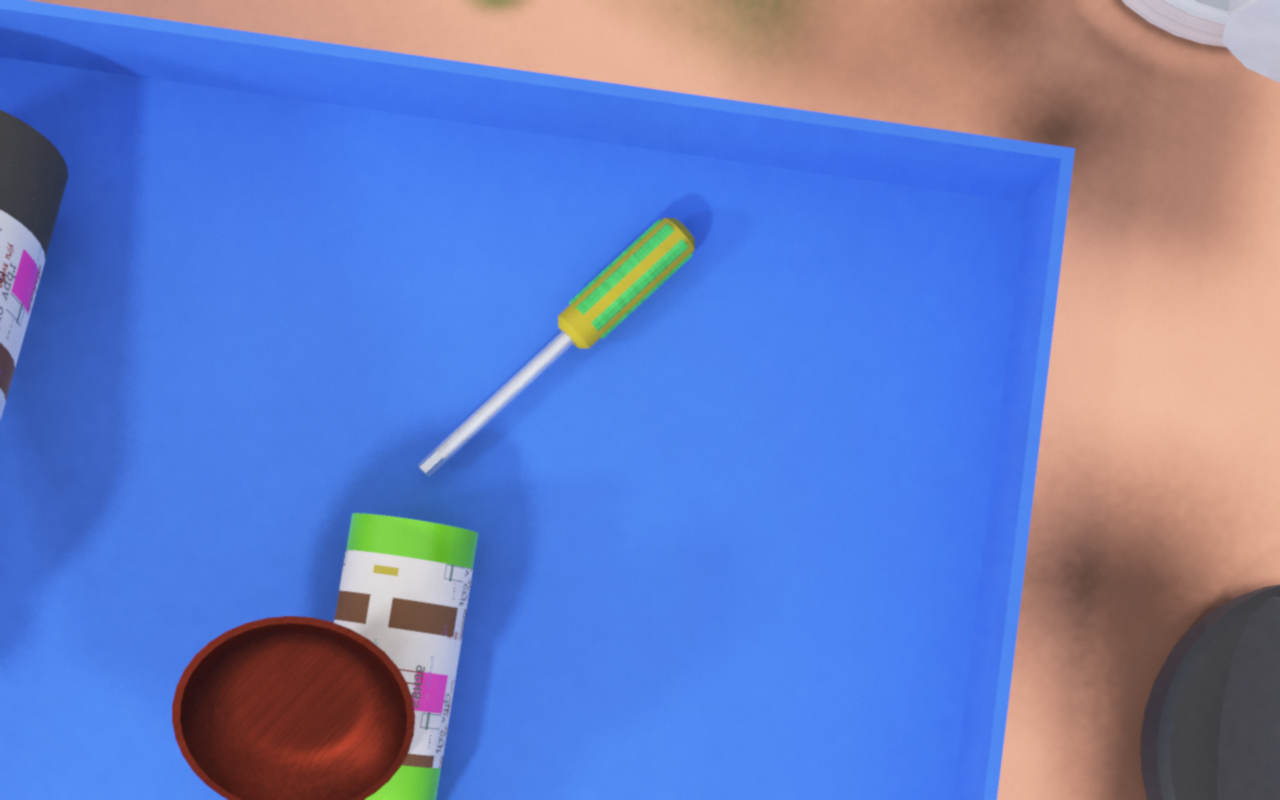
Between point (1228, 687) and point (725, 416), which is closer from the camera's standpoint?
point (1228, 687)

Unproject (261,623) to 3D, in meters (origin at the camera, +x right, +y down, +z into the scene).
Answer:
(-0.138, 0.082, 0.713)

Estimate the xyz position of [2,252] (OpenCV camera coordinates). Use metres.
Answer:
(-0.247, -0.057, 0.756)

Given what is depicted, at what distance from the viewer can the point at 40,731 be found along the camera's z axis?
2.653 feet

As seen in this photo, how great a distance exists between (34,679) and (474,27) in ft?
1.095

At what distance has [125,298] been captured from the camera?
83.4 cm

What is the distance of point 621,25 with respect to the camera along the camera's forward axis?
0.853m

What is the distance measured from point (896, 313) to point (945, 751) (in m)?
0.184

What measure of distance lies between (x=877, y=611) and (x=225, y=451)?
0.282 meters

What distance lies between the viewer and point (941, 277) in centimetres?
83.4

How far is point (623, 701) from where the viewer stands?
809 millimetres

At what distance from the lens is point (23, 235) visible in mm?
768

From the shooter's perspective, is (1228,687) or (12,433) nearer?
(1228,687)

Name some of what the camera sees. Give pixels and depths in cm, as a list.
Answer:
- screwdriver [587,319]: 81.2 cm

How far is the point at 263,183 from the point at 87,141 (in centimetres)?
7.9

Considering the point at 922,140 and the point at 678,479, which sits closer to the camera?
the point at 922,140

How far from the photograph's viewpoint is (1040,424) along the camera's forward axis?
0.752 metres

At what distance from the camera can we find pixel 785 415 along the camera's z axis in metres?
0.826
